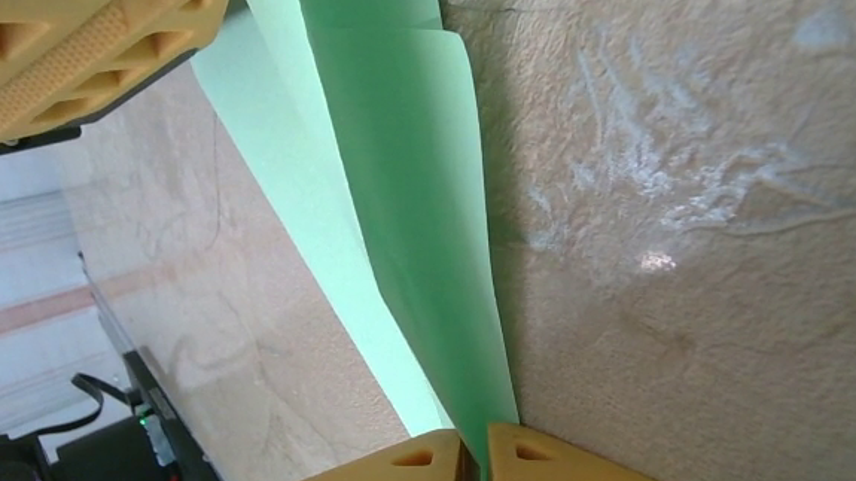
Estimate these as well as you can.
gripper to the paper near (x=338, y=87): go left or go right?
Left.
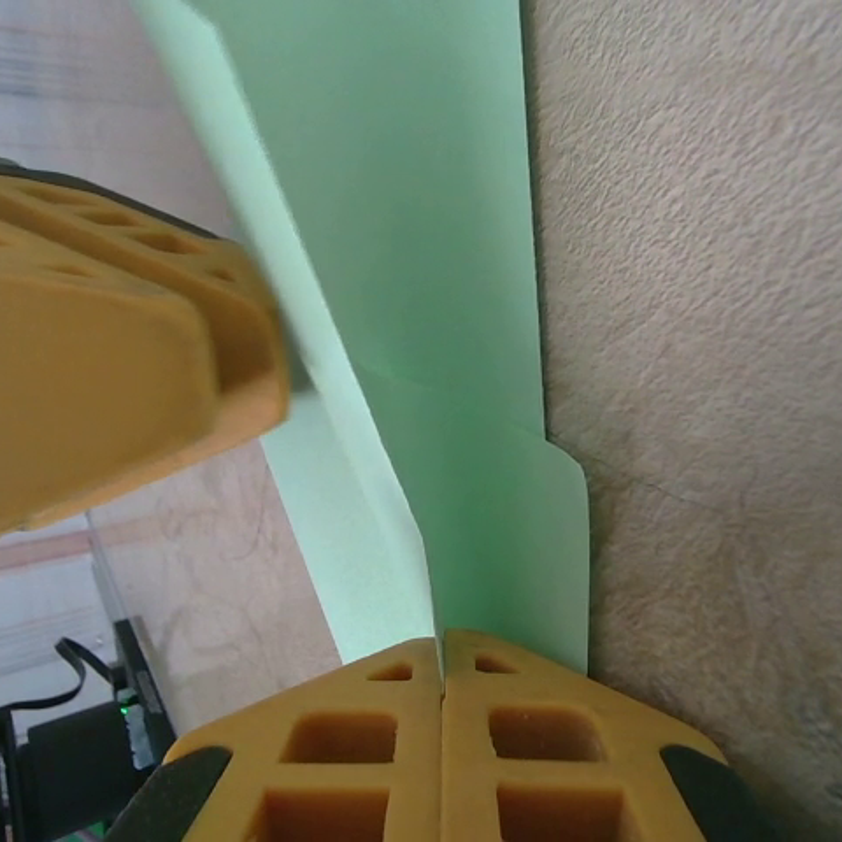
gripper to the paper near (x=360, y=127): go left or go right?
Left.
